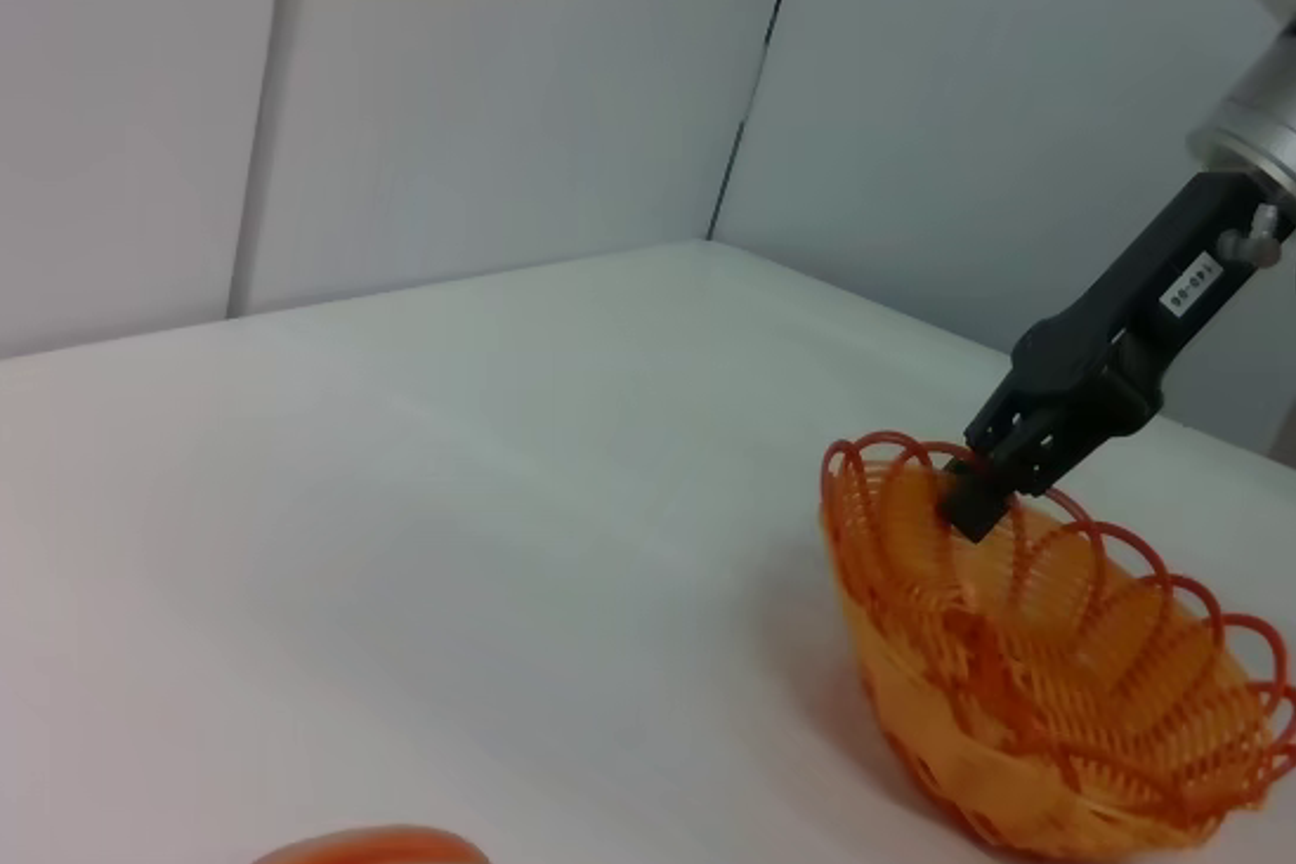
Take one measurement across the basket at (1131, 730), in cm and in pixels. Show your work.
Physical size ≈ 12.7 cm
Edges: (827, 533), (1240, 808)
Size in the image = √((1240 - 827)² + (808 - 533)²) = 496 px
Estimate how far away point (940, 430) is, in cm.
66.4
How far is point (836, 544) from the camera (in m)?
0.41
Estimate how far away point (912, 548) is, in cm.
43.4
